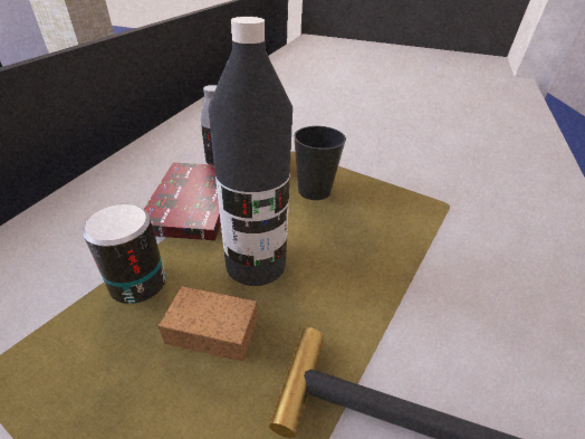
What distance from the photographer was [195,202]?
587 millimetres

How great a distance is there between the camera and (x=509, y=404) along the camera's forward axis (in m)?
0.374

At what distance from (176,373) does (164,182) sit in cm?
35.8

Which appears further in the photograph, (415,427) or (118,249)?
(118,249)

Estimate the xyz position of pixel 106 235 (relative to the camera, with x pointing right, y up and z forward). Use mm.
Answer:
(-207, -17, 387)

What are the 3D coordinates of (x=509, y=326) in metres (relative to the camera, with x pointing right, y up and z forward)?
(0.274, -0.136, 0.452)

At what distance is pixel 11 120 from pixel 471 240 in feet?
2.675

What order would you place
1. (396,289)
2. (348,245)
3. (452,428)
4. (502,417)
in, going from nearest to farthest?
(452,428) → (502,417) → (396,289) → (348,245)

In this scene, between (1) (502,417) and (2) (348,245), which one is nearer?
(1) (502,417)

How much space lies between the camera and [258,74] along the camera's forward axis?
331 millimetres

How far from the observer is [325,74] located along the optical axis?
1.230 m

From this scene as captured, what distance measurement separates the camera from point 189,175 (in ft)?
2.134

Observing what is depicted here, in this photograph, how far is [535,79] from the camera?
4.166ft

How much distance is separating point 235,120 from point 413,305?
0.328 meters

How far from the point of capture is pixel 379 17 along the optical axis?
1559 millimetres

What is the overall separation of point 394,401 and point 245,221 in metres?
0.244

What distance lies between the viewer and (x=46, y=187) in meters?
0.710
